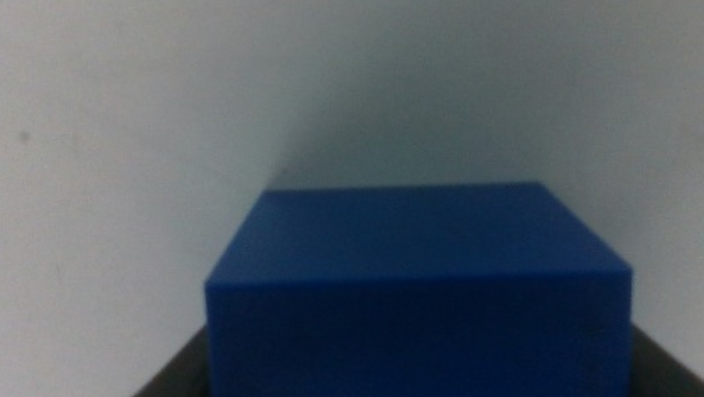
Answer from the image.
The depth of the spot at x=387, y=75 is 142 millimeters.
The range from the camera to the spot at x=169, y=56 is 143 millimeters.
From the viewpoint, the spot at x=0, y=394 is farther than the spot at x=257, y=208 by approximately 24 millimeters.
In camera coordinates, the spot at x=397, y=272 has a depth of 98 millimeters.
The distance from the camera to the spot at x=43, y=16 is 142 millimeters.
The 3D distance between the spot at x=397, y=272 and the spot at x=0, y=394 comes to 103 millimeters.
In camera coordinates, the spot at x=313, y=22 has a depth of 140 millimeters.
